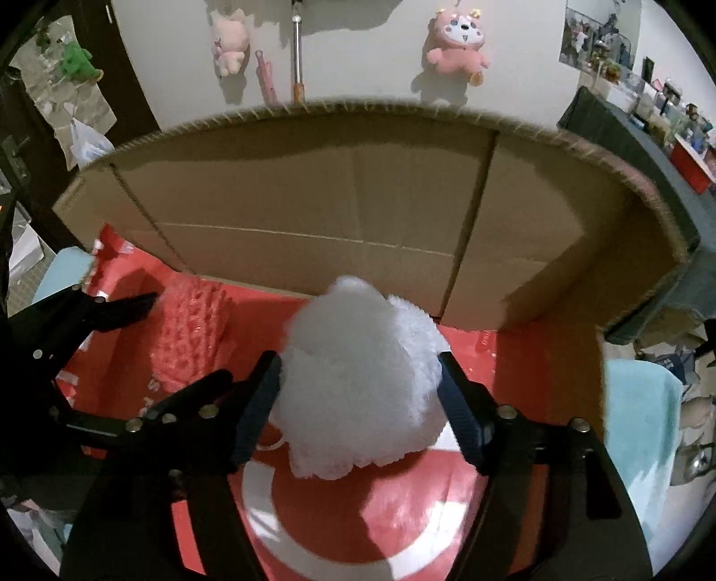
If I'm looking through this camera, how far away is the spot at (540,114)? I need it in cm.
The depth is 63.7 centimeters.
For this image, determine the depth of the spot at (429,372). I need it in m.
Approximately 0.111 meters.
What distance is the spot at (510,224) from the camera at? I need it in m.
0.093 meters or so.
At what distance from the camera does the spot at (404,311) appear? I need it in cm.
Approximately 13.1 centimeters.
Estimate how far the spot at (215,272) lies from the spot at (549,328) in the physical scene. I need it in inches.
The distance is about 9.4 inches.
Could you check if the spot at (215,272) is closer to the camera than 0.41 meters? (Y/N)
Y.
